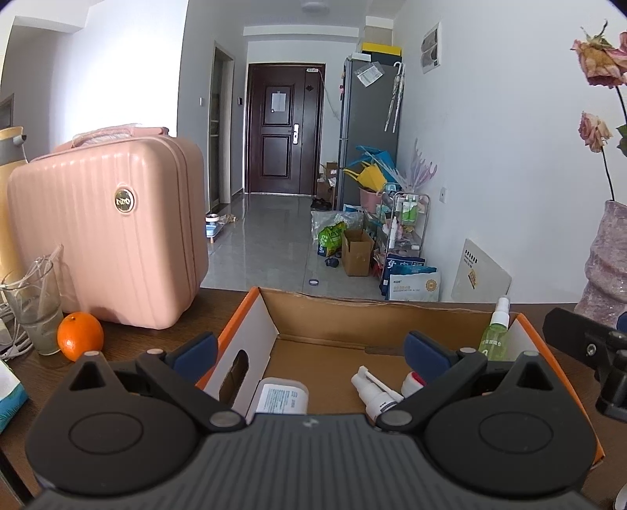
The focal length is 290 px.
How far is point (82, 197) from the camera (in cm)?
24.3
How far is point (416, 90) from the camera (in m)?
1.986
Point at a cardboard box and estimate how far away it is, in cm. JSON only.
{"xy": [357, 245], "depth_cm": 208.9}
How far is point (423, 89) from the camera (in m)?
1.844
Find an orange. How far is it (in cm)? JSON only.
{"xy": [79, 333], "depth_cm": 24.7}
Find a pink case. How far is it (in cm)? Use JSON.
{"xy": [122, 206], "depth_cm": 25.2}
